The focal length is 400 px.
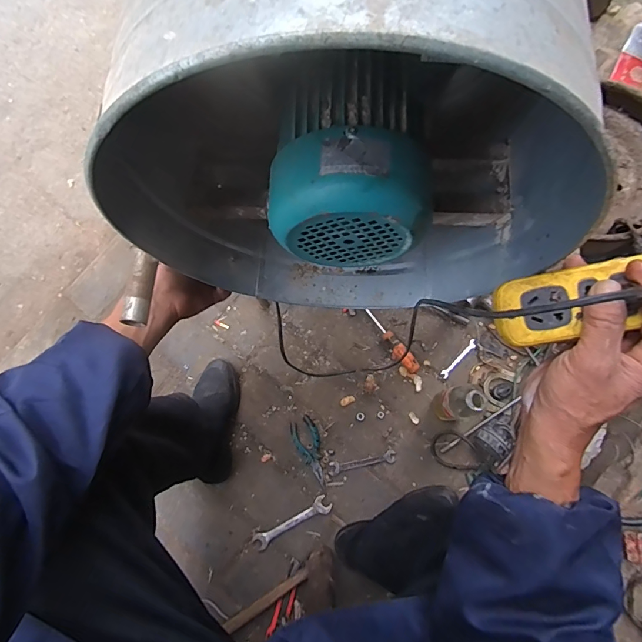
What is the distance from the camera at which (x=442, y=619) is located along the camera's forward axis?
0.359 meters

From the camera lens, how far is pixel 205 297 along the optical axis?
0.524m

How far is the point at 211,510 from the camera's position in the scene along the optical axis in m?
0.885

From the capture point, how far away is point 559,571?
0.295m

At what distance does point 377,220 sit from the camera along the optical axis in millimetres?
308

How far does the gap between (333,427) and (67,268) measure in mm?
995

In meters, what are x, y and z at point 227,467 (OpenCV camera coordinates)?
(-0.206, 0.321, 0.884)

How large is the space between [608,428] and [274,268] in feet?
2.539

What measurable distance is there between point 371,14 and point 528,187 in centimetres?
31.2

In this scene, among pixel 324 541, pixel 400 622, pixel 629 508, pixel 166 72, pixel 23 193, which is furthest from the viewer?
pixel 23 193

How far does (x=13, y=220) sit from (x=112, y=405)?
132.6 centimetres

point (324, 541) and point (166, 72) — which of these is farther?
point (324, 541)

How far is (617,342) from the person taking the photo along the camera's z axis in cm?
29.0

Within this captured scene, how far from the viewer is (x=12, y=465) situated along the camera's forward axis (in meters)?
0.328

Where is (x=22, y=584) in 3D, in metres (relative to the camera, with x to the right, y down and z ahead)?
(-0.234, 0.207, 0.316)

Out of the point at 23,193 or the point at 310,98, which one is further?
the point at 23,193

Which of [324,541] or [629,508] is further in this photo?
[324,541]

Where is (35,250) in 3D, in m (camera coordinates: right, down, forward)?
(-0.923, -0.229, 1.302)

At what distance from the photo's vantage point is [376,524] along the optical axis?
0.720 m

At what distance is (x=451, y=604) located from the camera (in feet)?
1.132

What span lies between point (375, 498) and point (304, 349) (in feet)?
1.176

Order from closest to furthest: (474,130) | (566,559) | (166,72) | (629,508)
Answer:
(166,72), (566,559), (474,130), (629,508)
